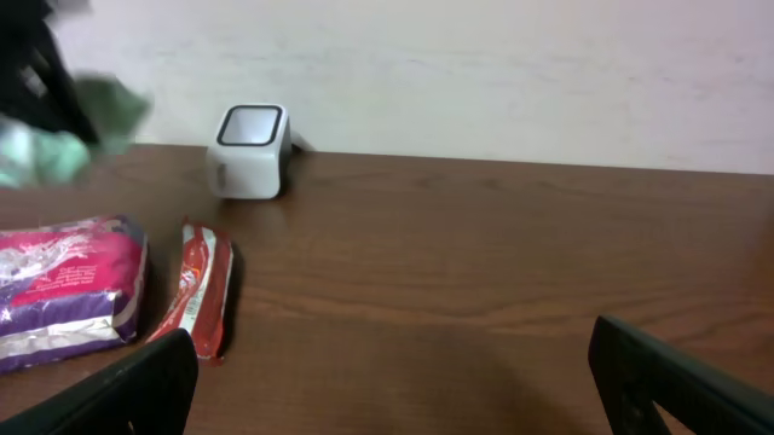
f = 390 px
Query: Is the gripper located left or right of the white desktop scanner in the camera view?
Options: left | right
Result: right
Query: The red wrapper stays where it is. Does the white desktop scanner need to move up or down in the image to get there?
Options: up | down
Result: down
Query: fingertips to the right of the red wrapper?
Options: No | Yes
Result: Yes
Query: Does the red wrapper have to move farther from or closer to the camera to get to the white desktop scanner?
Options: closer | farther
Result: farther
